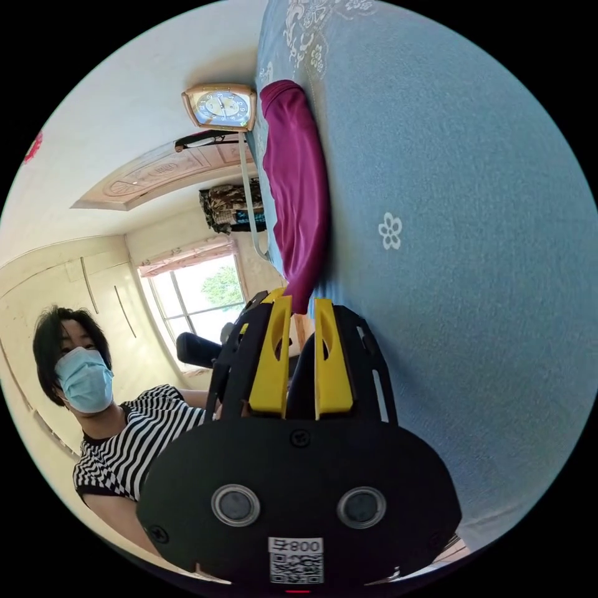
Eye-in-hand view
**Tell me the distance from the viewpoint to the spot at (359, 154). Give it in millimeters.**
108 millimeters

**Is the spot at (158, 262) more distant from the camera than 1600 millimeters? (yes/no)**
yes

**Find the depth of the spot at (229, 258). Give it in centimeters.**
334.8 centimeters

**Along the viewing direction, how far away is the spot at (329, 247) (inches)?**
8.7 inches

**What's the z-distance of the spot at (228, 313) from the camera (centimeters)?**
394.4 centimeters

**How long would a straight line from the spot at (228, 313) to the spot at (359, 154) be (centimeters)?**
424.0 centimeters

